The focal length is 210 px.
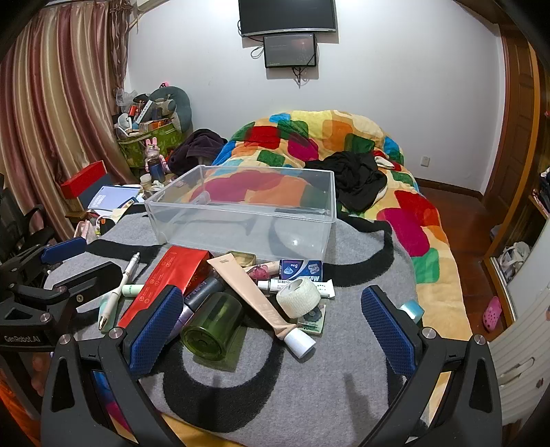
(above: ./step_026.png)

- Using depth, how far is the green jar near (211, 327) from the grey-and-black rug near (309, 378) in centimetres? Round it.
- That's roughly 10 centimeters.
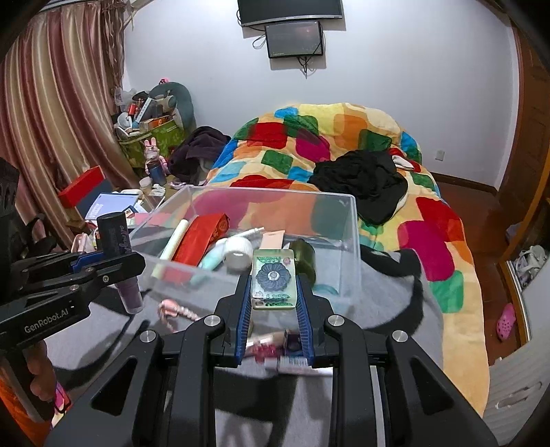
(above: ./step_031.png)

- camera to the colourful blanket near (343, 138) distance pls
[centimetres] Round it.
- The depth is 74 centimeters.
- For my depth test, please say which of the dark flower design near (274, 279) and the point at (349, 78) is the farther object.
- The point at (349, 78) is deeper.
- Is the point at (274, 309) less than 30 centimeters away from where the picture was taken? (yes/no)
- yes
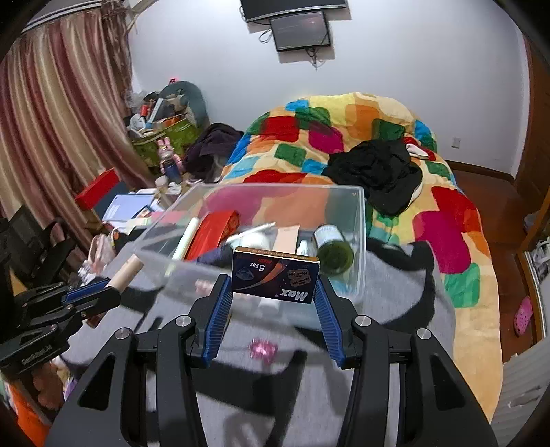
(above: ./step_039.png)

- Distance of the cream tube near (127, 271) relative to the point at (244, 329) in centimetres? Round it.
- Just about 13 centimeters.
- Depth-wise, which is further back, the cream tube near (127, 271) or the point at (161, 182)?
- I'd go with the point at (161, 182).
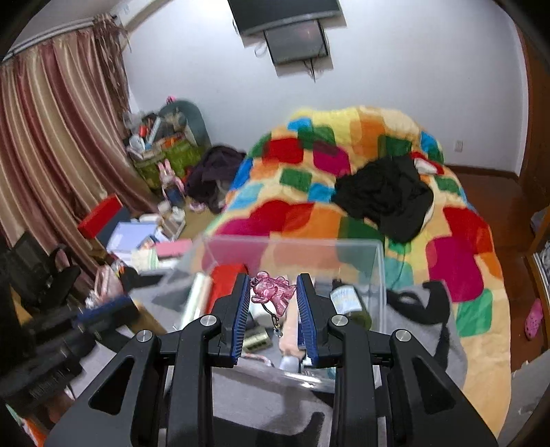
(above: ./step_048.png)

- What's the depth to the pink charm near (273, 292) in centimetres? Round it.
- About 13 centimeters from the camera.
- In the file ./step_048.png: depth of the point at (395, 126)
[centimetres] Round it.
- It's 63 centimeters away.
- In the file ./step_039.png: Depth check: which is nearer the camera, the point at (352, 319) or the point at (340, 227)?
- It's the point at (352, 319).
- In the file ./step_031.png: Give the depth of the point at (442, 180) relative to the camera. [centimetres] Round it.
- Somewhere near 146 centimeters.
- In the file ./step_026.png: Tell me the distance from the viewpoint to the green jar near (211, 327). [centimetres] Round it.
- The camera is 14 centimeters from the green jar near (211, 327).
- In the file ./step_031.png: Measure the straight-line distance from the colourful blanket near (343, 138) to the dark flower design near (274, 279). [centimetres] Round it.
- The distance is about 78 centimeters.
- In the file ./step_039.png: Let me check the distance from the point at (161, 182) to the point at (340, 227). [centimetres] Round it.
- Just about 105 centimeters.
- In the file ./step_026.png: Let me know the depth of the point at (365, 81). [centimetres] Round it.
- Around 125 centimeters.
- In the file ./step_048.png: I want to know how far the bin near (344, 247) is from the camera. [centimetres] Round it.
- About 24 centimeters.
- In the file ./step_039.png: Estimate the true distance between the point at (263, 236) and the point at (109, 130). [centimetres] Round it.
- The distance is about 192 centimeters.
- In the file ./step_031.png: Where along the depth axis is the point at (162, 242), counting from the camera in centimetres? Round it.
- Its depth is about 28 centimeters.
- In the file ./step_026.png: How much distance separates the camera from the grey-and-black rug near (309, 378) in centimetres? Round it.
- That's 15 centimeters.
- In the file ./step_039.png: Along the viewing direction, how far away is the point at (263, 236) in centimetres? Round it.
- Depth: 26 centimeters.
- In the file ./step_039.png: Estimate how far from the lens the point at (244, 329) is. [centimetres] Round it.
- 20 centimeters or so.
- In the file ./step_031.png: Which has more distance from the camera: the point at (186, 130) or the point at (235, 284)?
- The point at (186, 130) is deeper.
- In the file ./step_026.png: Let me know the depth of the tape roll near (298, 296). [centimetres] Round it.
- I'd estimate 18 centimeters.
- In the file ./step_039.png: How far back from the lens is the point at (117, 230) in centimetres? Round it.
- The camera is 74 centimeters from the point at (117, 230).
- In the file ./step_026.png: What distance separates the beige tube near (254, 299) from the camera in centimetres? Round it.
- Roughly 20 centimeters from the viewpoint.
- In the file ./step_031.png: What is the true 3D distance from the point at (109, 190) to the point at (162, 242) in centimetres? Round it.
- roughly 105 centimeters
